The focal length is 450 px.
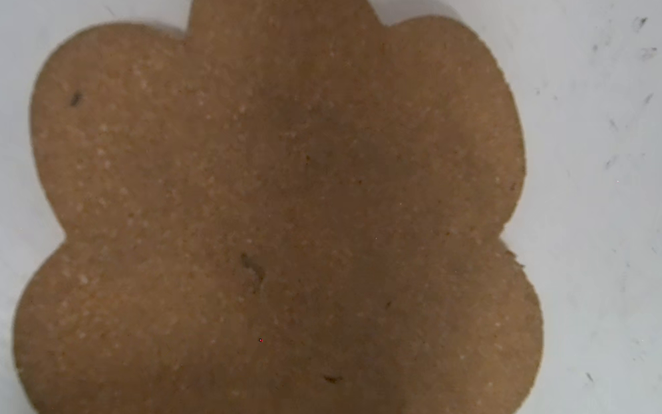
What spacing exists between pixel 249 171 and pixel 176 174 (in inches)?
0.58

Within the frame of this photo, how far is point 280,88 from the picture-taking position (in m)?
0.093

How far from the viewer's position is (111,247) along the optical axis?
82mm

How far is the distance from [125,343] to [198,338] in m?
0.015

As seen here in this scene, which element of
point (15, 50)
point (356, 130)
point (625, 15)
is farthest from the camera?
point (625, 15)

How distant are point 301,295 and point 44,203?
0.055 meters

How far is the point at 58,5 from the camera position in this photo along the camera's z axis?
0.259 ft

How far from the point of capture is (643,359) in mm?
146

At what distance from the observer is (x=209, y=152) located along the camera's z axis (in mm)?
88

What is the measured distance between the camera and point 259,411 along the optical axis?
0.311 ft

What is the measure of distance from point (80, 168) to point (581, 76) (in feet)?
0.402

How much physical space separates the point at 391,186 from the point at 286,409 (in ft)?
0.170

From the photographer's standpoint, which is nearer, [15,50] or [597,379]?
[15,50]

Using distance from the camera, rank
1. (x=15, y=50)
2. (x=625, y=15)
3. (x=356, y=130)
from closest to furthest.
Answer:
(x=15, y=50)
(x=356, y=130)
(x=625, y=15)

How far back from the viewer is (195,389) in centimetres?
9.0

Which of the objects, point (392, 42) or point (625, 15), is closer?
point (392, 42)

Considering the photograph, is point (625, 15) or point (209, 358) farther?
point (625, 15)

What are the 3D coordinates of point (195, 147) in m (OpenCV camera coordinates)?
(-0.027, -0.011, 0.087)

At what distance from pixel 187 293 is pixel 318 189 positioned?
34mm

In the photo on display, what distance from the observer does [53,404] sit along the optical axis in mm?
81

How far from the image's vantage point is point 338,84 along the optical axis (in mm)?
98

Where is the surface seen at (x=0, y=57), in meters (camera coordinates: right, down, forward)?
(-0.061, -0.026, 0.076)

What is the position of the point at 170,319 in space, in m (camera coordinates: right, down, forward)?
(-0.033, 0.021, 0.086)
